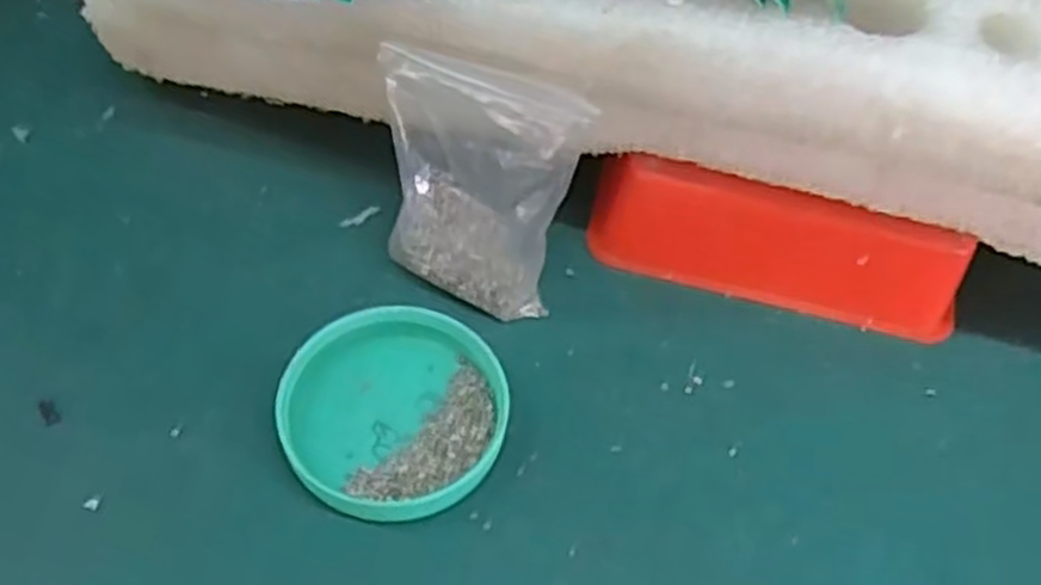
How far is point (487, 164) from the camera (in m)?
0.281
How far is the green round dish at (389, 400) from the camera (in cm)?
27.5
